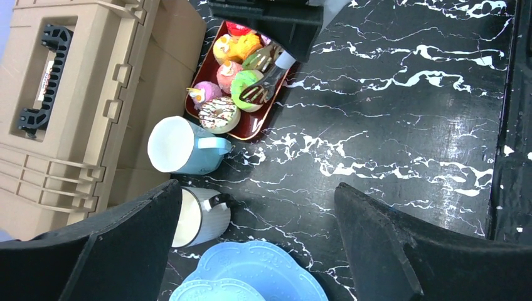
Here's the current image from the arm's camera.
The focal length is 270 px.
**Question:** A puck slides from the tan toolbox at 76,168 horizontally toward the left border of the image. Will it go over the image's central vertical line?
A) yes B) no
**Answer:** B

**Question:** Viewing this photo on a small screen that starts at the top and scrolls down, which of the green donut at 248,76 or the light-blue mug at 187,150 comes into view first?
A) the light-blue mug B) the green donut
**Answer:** B

